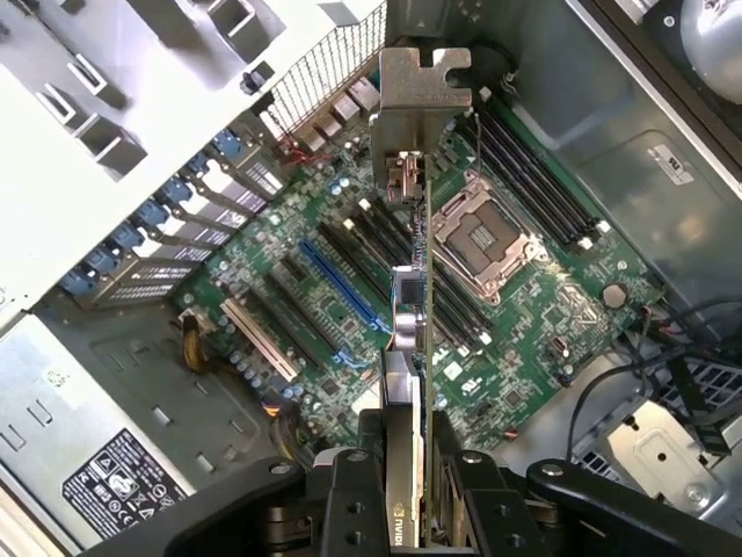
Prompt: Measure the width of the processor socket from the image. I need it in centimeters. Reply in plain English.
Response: About 8 centimeters, judging by the image.

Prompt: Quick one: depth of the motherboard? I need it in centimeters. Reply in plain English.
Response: 39 centimeters from the camera.

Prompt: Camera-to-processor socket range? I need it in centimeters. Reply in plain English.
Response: 39 centimeters from the camera.

